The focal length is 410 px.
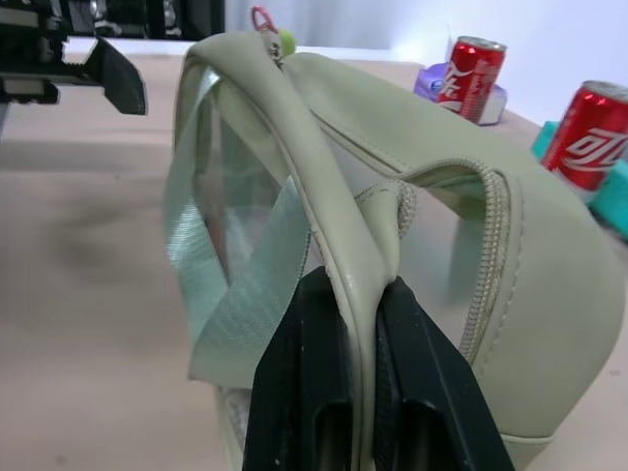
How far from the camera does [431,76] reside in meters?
0.643

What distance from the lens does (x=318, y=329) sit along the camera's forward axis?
0.067m

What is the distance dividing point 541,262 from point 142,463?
19.5 cm

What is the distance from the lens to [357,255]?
0.075m

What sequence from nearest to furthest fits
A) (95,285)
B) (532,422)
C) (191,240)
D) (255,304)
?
(532,422), (255,304), (191,240), (95,285)

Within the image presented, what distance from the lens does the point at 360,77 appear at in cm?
15.9

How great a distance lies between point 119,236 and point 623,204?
0.472m

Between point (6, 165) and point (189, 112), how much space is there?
27.9 cm

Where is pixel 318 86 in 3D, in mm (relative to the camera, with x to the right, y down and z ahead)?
(2, -60, 167)

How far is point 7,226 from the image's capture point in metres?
0.305

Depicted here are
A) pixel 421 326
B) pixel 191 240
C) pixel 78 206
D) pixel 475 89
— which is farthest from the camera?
pixel 475 89

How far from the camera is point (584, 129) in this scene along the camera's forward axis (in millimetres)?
347

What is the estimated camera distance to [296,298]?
75mm

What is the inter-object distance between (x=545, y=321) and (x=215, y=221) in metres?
0.154

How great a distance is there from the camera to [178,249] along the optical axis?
212 mm

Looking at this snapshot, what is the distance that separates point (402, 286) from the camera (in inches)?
3.06

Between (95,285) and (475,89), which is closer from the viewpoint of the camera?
(95,285)

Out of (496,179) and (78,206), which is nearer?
(496,179)

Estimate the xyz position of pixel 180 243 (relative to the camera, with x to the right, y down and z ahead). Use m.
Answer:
(-0.069, 0.004, 0.211)

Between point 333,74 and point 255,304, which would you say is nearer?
point 255,304

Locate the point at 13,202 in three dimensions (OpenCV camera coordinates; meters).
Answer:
(-0.244, -0.027, 0.327)

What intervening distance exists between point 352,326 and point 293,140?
0.177 feet

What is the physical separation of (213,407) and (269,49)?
0.182m
